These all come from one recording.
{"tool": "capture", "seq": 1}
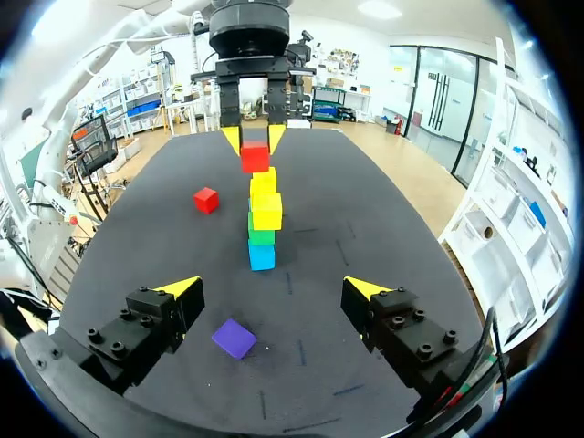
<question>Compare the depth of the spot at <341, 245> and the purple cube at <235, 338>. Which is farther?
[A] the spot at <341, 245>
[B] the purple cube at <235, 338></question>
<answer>A</answer>
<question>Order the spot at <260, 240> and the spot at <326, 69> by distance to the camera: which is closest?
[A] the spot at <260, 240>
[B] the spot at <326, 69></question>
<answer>A</answer>
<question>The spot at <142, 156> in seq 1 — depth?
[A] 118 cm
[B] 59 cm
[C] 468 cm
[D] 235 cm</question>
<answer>D</answer>
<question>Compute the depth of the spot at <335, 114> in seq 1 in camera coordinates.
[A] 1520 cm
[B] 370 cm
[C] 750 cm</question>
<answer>B</answer>
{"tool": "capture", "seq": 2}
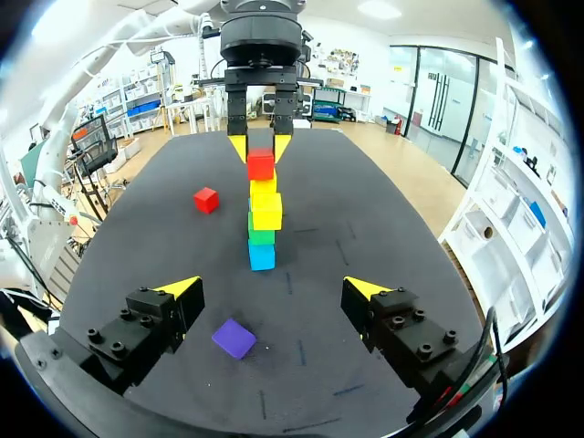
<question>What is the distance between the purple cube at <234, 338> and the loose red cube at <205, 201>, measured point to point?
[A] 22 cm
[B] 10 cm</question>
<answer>A</answer>
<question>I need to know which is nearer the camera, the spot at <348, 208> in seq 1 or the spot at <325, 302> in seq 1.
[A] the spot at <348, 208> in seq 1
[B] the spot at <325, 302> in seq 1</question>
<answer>B</answer>
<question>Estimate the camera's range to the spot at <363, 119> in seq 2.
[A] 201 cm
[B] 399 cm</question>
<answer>B</answer>
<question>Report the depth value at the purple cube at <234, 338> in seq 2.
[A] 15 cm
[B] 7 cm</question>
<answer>A</answer>
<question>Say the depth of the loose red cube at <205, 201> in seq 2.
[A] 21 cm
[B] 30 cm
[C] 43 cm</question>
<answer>B</answer>
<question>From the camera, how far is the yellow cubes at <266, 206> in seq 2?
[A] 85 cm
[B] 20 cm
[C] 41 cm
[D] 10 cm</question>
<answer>B</answer>
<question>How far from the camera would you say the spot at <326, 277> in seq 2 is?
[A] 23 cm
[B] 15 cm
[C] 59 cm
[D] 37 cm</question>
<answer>A</answer>
